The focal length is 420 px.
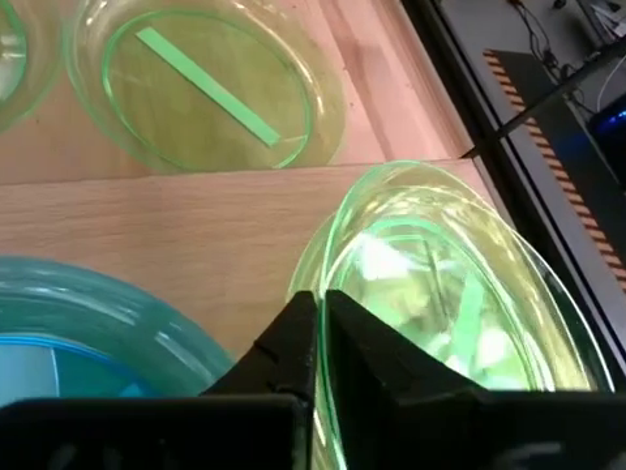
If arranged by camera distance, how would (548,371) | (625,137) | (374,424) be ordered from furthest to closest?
1. (625,137)
2. (548,371)
3. (374,424)

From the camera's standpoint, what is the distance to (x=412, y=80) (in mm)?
336

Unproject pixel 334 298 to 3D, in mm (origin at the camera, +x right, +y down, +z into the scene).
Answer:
(5, 15, 100)

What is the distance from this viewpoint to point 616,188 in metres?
2.321

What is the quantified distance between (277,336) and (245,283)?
0.076 m

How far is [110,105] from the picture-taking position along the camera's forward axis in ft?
0.671

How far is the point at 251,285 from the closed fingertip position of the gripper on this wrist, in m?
0.049

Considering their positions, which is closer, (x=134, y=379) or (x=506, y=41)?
(x=134, y=379)

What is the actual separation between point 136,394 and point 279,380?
0.078 m

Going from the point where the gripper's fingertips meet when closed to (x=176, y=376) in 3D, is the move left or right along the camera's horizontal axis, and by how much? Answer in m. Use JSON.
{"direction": "left", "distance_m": 0.043}

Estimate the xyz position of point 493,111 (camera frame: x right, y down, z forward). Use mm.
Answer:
(139, -95, 337)

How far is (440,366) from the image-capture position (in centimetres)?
6.9

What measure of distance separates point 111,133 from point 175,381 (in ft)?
0.435

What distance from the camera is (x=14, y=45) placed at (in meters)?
0.194

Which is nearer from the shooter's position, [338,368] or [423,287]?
[338,368]

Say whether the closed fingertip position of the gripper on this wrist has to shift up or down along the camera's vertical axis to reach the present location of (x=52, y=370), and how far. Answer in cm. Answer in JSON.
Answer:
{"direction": "down", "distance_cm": 1.9}

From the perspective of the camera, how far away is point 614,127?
8.019ft

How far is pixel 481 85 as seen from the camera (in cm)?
34.5

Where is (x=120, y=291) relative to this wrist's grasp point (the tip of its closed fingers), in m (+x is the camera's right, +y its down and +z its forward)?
(-0.059, -0.002, 0.012)

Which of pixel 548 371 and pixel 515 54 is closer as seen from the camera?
pixel 548 371

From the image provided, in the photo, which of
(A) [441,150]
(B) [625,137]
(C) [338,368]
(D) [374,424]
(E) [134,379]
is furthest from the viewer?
(B) [625,137]

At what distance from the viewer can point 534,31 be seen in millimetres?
2743

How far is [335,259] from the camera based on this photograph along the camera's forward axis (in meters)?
0.165

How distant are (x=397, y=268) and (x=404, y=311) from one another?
18 mm

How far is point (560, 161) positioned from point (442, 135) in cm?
220.3

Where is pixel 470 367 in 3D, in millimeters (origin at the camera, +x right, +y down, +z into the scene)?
(59, 50, 165)

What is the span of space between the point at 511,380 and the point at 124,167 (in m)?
0.188
